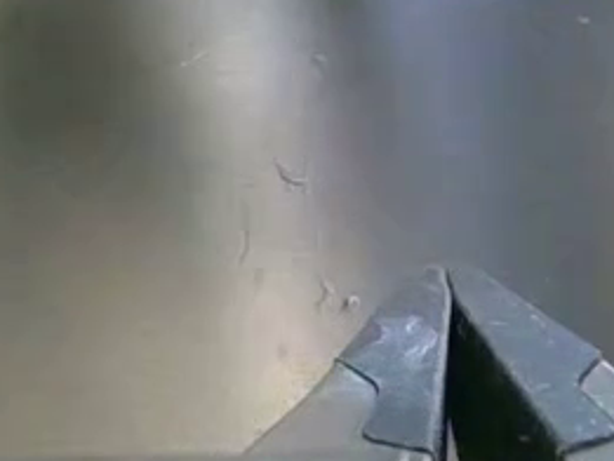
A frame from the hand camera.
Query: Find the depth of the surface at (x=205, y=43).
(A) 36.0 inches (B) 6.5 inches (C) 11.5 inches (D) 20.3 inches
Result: C
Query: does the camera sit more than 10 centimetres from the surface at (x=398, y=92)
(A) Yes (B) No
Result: A
